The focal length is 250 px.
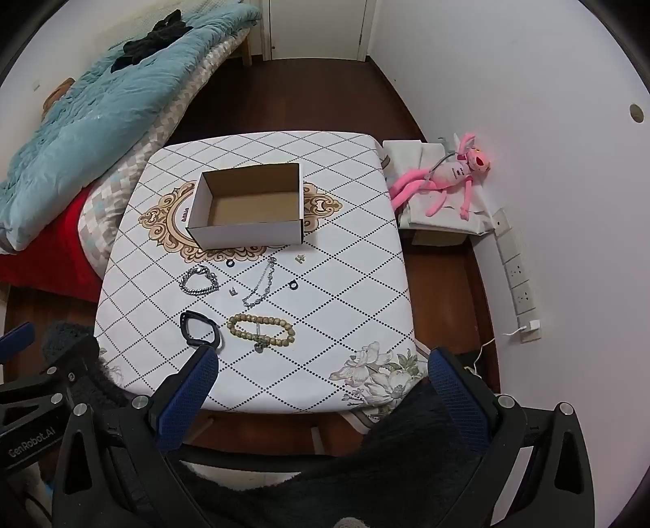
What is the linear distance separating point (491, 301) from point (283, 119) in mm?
1372

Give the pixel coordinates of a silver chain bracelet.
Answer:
(199,282)

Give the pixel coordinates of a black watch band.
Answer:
(199, 329)

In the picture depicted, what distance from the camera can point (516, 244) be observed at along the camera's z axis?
2.016ft

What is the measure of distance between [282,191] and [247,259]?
14.9 centimetres

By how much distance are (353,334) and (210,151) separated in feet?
1.65

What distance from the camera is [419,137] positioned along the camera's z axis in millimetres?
1158

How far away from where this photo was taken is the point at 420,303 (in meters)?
0.85

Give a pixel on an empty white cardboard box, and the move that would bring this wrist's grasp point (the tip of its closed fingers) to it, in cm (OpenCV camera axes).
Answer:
(248,234), offset (-11.4, -10.0, 23.8)

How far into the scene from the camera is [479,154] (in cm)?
65.4

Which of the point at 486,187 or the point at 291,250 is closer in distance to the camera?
the point at 291,250

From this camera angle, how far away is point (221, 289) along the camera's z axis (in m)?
0.38

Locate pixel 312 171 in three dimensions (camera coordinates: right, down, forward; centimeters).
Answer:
(-2.1, -21.1, 47.7)

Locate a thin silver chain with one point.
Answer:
(260, 284)

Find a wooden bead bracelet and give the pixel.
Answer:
[262,329]

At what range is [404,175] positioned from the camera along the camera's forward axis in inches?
31.36

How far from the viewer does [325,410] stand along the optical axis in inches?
12.77

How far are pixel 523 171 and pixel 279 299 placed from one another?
77.5 centimetres

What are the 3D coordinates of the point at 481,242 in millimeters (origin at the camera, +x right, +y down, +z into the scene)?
(596, -126, 801)

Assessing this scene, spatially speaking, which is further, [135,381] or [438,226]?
[438,226]

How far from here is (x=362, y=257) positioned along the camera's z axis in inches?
16.14

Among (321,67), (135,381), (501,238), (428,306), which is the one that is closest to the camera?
(135,381)

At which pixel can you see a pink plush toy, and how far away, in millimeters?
(443, 179), 784 millimeters
